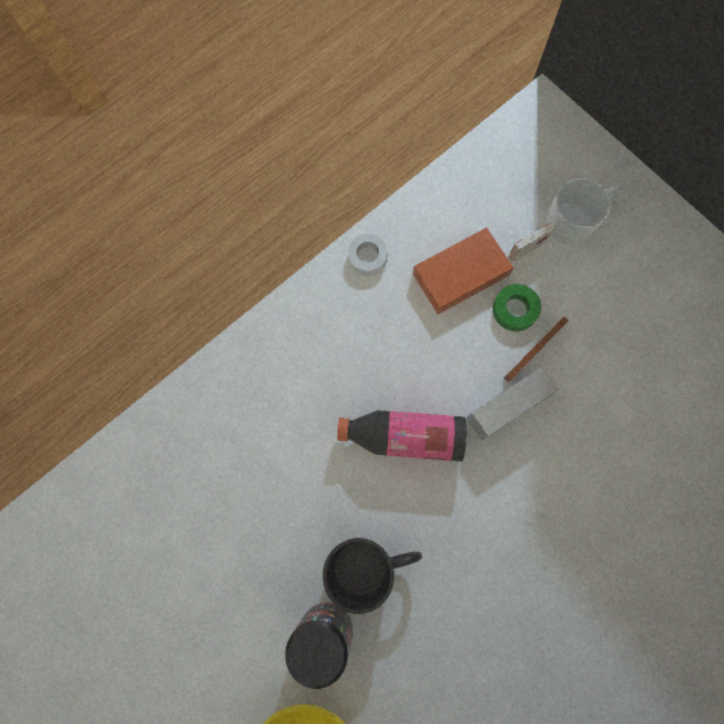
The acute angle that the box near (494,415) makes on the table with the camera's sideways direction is 33 deg.
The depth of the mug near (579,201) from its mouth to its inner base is 5.6 cm.
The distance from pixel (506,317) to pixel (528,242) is 10.5 cm.
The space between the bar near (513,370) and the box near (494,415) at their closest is 0.9 cm.
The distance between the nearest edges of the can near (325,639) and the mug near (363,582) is 1.0 cm.
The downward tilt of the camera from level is 76 deg.
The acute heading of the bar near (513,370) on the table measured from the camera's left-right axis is 45 deg.
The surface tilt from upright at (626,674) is 90 deg.
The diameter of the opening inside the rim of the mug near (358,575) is 7.3 cm.
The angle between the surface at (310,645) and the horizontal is 0 deg.
